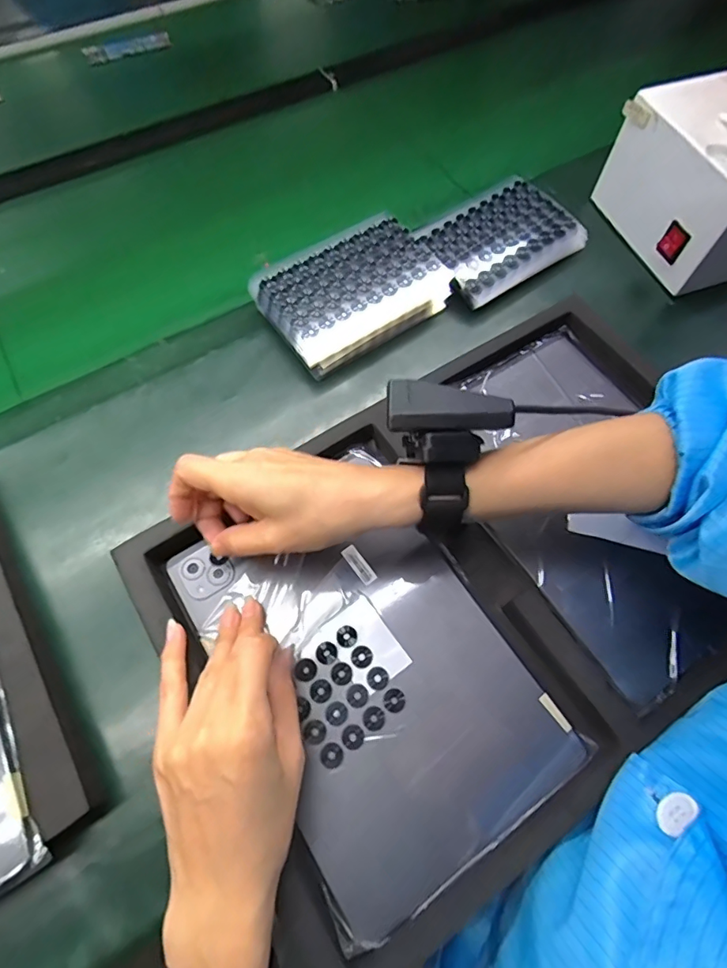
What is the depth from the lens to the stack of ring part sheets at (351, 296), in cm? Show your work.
Edges: (277, 332), (428, 248)
Physical size across the line of sight ≈ 16.0 cm
Size in pixels = √((428 − 277)² + (332 − 248)²) = 173 px
Focal length ≈ 490 px
Distance = focal length × physical size / size in pixels = 490 × 16.0 / 173 = 45.3 cm
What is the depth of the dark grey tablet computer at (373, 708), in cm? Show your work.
Edges: (196, 543), (383, 945)
Physical size across the line of sight ≈ 29.0 cm
Size in pixels = √((383 − 196)² + (945 − 543)²) = 443 px
Distance = focal length × physical size / size in pixels = 490 × 29.0 / 443 = 32.1 cm
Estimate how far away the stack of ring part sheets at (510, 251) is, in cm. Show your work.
Edges: (451, 284), (572, 215)
Physical size across the line of sight ≈ 14.0 cm
Size in pixels = √((572 − 451)² + (284 − 215)²) = 139 px
Distance = focal length × physical size / size in pixels = 490 × 14.0 / 139 = 49.4 cm
